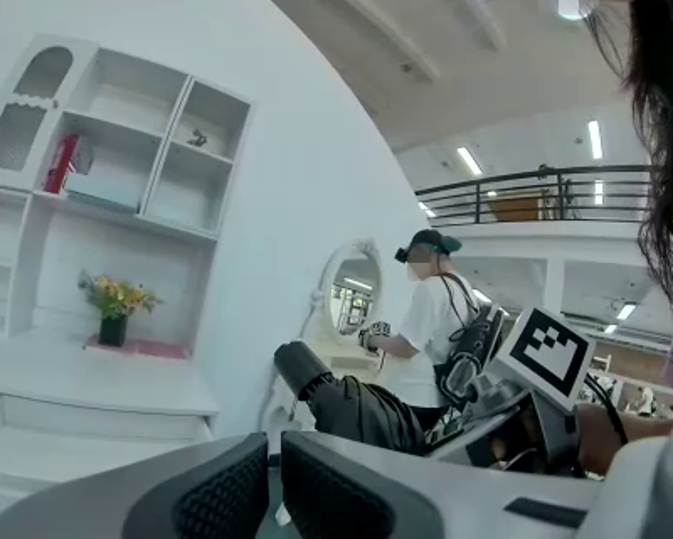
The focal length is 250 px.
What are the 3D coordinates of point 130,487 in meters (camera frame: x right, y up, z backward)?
(-0.054, -0.061, -0.039)

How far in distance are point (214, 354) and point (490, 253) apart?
14.021 ft

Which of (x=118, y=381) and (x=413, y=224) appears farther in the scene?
(x=413, y=224)

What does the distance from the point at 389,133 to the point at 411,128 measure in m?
0.497

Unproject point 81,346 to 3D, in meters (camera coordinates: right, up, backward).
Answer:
(-0.888, -0.246, -0.581)

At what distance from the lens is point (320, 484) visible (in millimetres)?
70

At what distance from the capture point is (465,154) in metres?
5.841

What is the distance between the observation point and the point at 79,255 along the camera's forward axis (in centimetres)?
70.7

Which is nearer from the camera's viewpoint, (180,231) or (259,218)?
(180,231)

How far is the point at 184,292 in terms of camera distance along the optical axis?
3.307 feet

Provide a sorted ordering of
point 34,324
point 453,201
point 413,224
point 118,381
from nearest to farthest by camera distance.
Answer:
point 118,381 < point 34,324 < point 413,224 < point 453,201

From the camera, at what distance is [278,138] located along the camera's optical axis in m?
1.357

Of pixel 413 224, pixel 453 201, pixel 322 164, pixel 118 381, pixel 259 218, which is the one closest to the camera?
pixel 118 381

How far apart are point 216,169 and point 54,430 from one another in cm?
109.4

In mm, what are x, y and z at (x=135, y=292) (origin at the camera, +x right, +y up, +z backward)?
(-647, -55, -659)

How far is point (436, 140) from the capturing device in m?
5.080

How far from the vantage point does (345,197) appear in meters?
1.703

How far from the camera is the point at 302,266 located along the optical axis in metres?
1.469

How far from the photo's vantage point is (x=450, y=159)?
6037mm

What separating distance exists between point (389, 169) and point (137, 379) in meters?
2.124

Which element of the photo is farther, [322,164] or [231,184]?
[322,164]

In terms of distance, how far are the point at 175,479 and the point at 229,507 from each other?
0.076ft

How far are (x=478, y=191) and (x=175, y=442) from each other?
16.578 ft
